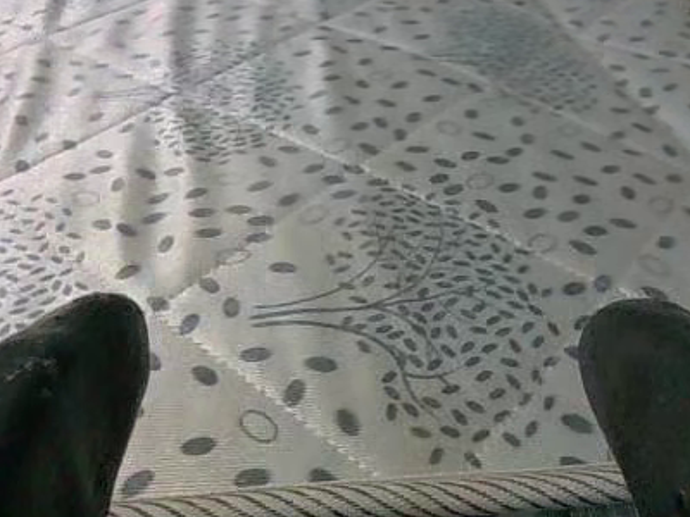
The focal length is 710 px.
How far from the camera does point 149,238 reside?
245 mm

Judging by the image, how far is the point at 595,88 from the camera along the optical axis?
1.114ft

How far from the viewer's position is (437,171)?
0.902ft

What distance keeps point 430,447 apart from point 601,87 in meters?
0.230

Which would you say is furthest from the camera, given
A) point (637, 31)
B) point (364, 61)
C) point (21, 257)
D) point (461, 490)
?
point (637, 31)

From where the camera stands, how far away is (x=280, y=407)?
0.625ft

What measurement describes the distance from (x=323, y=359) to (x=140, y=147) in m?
0.138

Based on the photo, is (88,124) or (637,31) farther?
(637,31)

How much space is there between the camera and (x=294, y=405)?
191mm

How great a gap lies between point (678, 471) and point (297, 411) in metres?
0.125

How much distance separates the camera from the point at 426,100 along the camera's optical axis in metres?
0.319

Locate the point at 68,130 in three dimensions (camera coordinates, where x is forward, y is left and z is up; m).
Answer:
(0.299, 0.118, 0.055)

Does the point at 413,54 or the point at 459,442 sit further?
the point at 413,54

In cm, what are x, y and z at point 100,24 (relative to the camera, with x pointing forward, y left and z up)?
(37.9, 13.1, 12.5)

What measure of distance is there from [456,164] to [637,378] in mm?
199

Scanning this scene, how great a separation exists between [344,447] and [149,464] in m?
0.051

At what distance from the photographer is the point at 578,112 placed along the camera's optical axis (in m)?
0.319

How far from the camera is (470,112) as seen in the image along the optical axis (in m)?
0.312

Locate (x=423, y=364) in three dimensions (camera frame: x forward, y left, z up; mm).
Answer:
(201, -22, -31)

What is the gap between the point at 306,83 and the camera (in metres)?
0.330

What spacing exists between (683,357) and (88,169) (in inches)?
9.73

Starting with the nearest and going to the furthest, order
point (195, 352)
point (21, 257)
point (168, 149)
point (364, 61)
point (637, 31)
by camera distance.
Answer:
point (195, 352) < point (21, 257) < point (168, 149) < point (364, 61) < point (637, 31)
